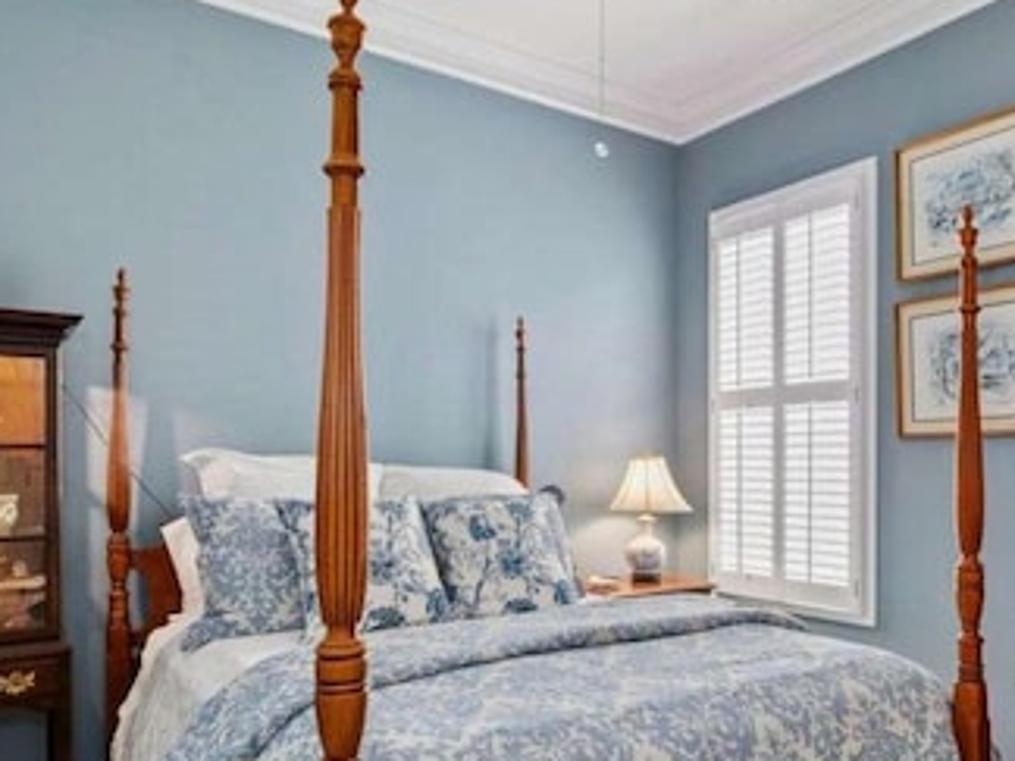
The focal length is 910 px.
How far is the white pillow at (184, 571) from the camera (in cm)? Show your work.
Endpoints: (174, 519), (199, 615)
Physical size ≈ 32.1 cm
Size in pixels = √((199 - 174)² + (615 - 519)²) = 99 px
Distance = focal length × physical size / size in pixels = 910 × 32.1 / 99 = 295.1 cm
